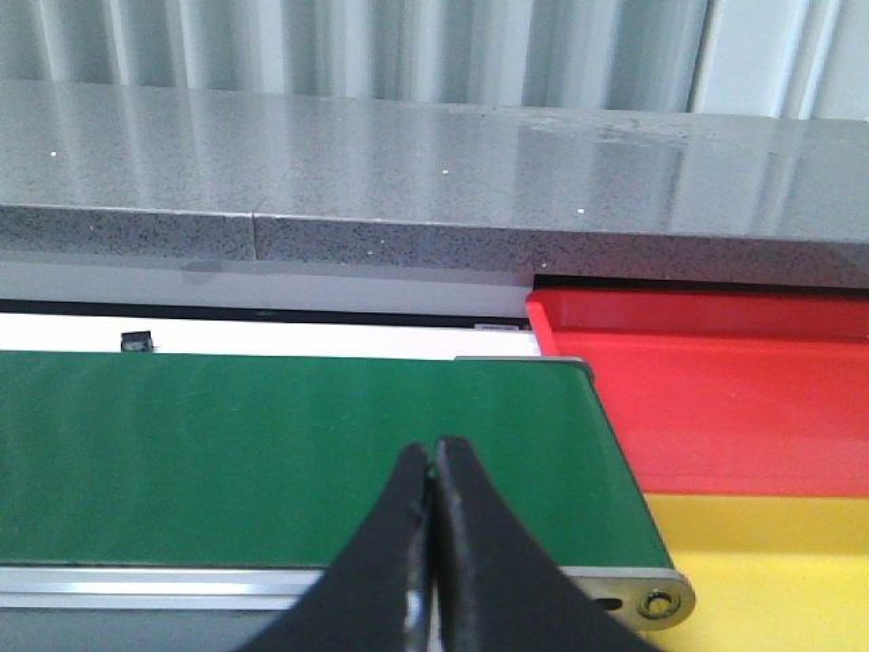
1. Is it more than 10 inches in a straight line from the gripper's fingertips to the red tray @ <731, 393>? Return a boolean.
True
2. Is the direct distance between the yellow tray @ <777, 567> and the gripper's fingertips over 30 inches? Return a boolean.
False
